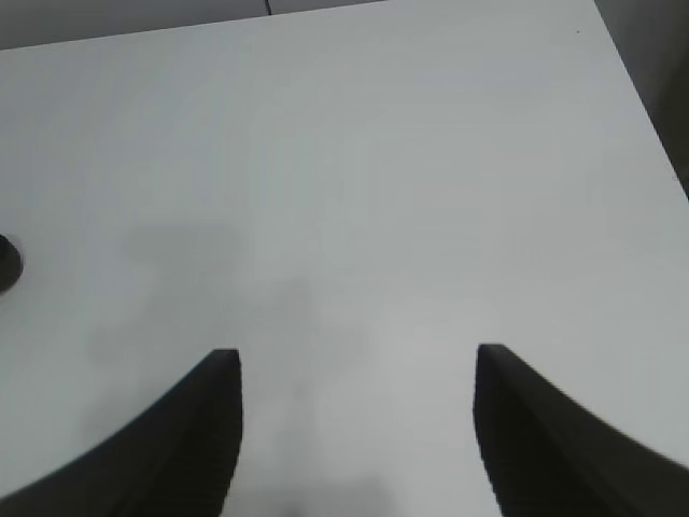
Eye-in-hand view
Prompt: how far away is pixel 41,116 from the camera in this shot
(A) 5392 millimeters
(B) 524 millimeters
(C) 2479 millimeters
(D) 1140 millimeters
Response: (B)

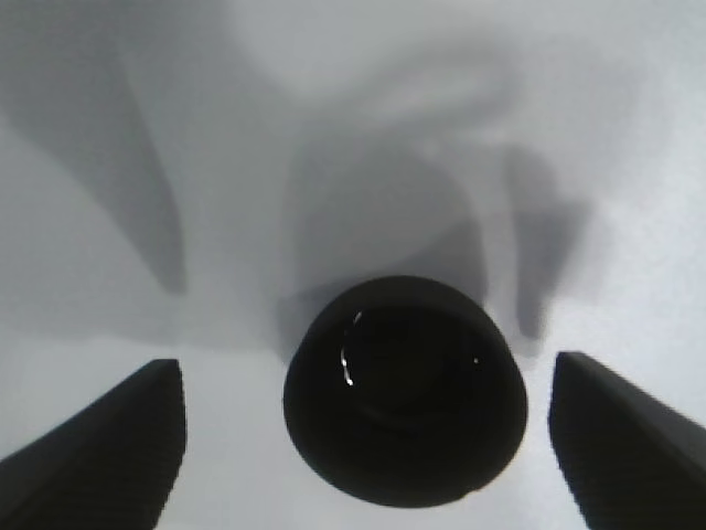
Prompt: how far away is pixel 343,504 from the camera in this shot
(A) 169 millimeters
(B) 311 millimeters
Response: (A)

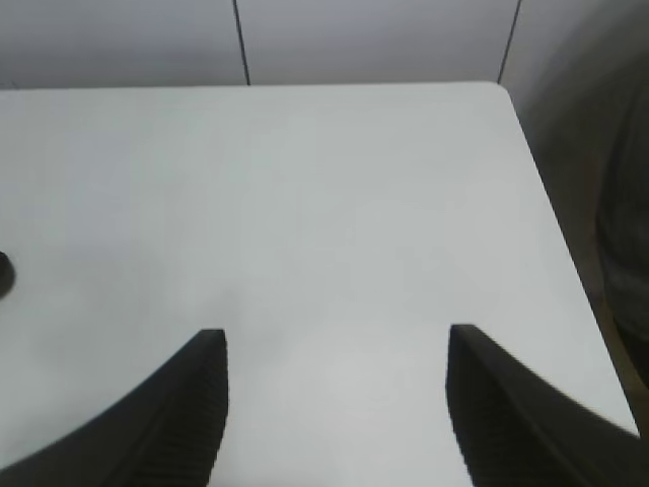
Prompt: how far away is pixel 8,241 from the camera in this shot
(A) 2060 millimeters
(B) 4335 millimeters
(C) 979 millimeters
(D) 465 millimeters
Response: (D)

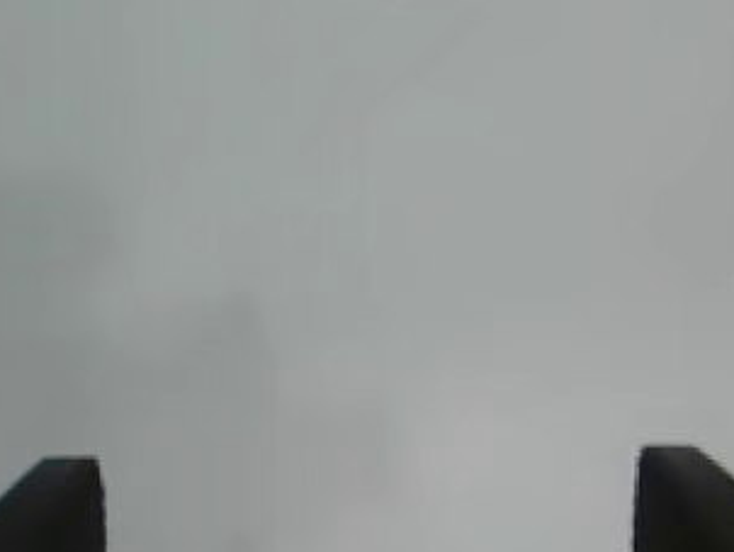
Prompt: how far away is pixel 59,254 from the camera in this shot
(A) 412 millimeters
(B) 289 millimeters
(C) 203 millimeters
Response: (A)

